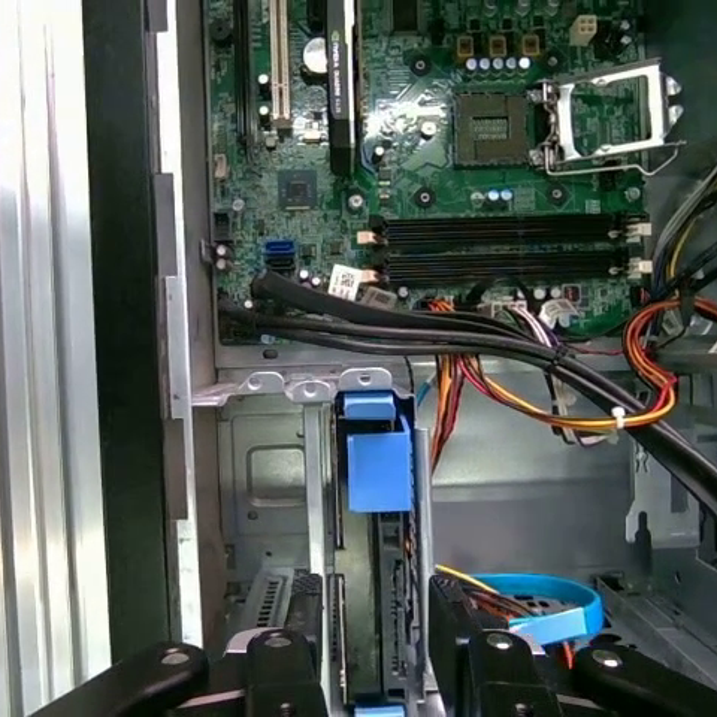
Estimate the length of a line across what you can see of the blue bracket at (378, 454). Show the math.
Actual size ≈ 3.9 cm
Edges: (375, 392), (381, 511)
Size in the image = sqrt((381 - 375)^2 + (511 - 392)^2) = 119 px
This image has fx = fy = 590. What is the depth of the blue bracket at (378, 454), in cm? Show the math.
Depth = focal length * actual size / size in the image = 590 * 3.9 / 119 = 19.3 cm
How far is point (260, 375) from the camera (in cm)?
19.4
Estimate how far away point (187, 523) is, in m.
0.186
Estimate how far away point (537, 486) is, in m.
0.354
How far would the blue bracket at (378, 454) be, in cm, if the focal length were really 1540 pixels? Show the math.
Depth = focal length * actual size / size in the image = 1540 * 3.9 / 119 = 50.5 cm
